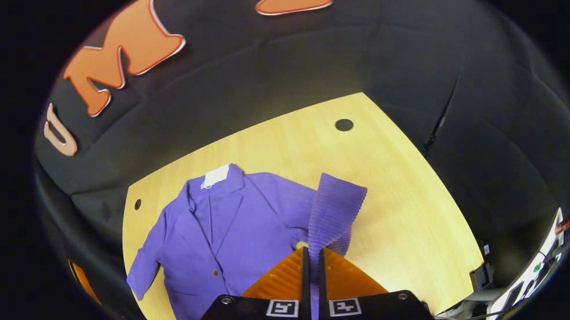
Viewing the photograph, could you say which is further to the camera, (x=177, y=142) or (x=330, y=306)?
(x=177, y=142)

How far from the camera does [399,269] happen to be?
9.61 inches

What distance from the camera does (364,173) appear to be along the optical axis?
1.316 ft

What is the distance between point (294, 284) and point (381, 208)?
0.322 m

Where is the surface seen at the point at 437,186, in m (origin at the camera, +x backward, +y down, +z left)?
(-0.318, 0.061, -0.342)

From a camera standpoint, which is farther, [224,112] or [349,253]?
[224,112]

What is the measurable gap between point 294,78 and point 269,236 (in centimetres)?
44.6

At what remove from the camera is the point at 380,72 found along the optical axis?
1.537ft

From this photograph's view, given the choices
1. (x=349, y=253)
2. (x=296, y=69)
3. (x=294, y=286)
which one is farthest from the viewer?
(x=296, y=69)

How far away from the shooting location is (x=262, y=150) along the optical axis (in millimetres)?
541

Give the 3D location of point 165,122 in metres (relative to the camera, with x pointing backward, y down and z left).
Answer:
(-0.465, -0.130, 0.357)

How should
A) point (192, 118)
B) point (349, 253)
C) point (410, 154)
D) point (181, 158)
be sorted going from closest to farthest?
1. point (349, 253)
2. point (410, 154)
3. point (192, 118)
4. point (181, 158)

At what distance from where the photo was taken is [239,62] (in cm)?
37.7

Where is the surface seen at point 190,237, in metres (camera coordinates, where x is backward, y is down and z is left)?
(-0.395, 0.216, 0.248)

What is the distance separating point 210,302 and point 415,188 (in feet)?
1.812

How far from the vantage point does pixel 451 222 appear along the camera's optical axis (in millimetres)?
256

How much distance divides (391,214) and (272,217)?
24.9 centimetres

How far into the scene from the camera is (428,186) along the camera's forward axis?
12.85 inches

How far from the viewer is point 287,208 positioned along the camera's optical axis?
394 millimetres

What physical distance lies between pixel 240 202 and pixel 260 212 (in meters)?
0.069

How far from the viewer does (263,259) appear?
326 mm

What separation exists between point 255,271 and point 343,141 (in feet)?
1.367

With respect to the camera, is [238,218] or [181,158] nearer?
[238,218]
